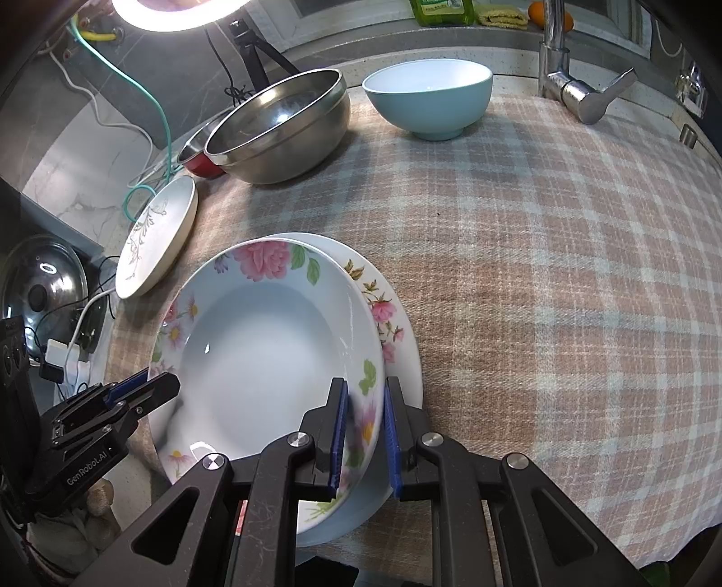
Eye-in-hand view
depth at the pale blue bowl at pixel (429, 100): 148 mm.
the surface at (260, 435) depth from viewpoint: 155 mm.
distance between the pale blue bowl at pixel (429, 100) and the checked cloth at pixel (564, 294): 157 mm.
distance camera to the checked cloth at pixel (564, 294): 136 mm.
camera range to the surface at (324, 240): 165 mm.
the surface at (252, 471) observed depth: 67 mm.
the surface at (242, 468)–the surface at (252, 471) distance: 3 mm.
